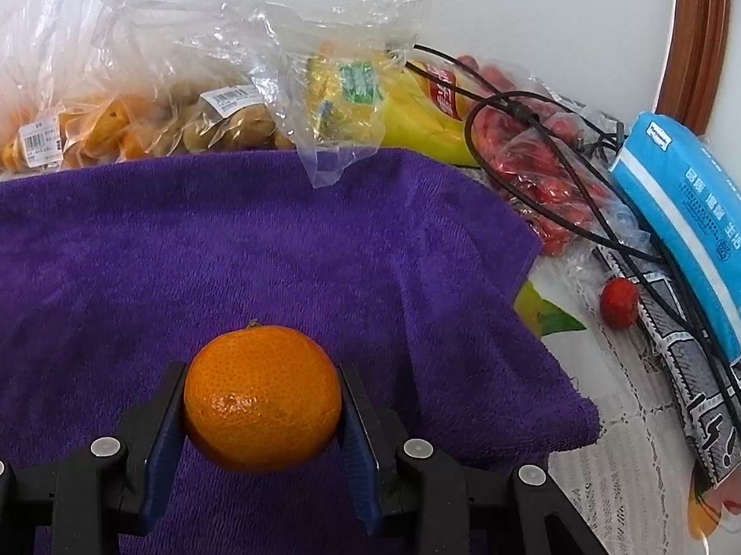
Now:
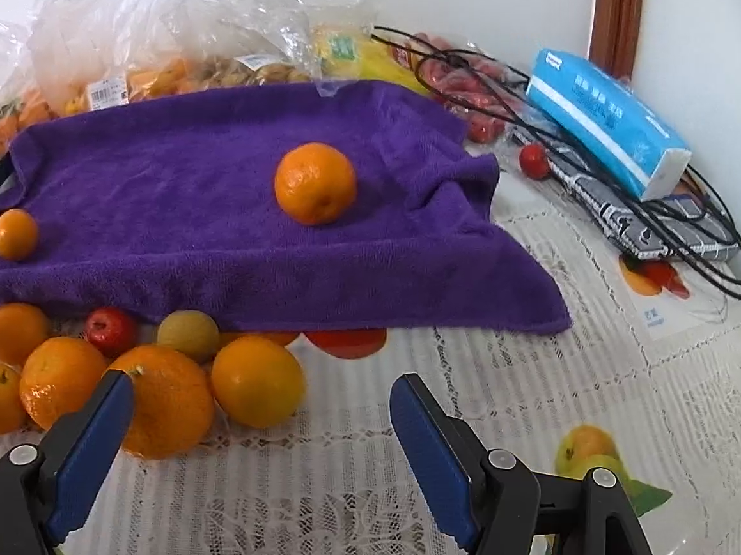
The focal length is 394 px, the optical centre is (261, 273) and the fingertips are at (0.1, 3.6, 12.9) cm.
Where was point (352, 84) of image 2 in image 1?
[367, 158]
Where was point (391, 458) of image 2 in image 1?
out of view
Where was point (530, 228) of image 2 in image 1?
[601, 455]
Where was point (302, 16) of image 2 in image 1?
[276, 55]
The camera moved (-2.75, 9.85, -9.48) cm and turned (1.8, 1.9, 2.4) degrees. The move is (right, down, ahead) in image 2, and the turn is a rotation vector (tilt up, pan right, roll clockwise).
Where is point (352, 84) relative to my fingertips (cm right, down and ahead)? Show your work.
Match in image 1: (367, 158)
Lens distortion: too large to triangulate
Depth by eye: about 28.6 cm
Right of the camera: about 7.3 cm
Down from the camera: about -15.2 cm
Offset = (right, down, depth) - fingertips = (7.3, -15.2, 28.6) - (0.1, 3.6, 12.9) = (7.2, -18.8, 15.7) cm
Would closing now pinch that exact spot? no
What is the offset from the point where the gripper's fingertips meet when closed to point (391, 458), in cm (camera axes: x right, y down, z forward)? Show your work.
Match in image 1: out of view, so can't triangulate
Depth by eye: about 12.9 cm
Right of the camera: about 4.8 cm
Down from the camera: about 6.9 cm
Offset = (right, down, depth) - fingertips = (4.8, 6.9, 12.9) - (0.1, 3.6, 12.9) = (4.7, 3.3, 0.0) cm
Would closing now pinch that exact spot? no
